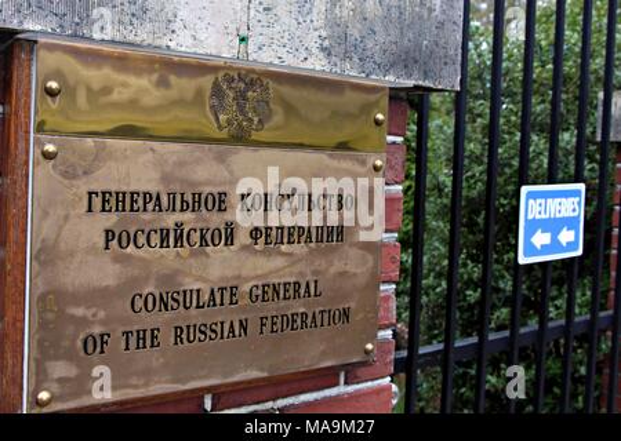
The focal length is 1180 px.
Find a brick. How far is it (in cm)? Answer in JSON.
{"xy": [272, 392], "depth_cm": 196.2}
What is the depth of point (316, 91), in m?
1.915
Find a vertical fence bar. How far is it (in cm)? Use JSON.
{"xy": [417, 251], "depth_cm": 227.3}
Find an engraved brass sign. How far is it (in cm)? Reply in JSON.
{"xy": [196, 223], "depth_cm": 179.0}
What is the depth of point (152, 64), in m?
1.735
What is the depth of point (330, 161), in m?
1.933
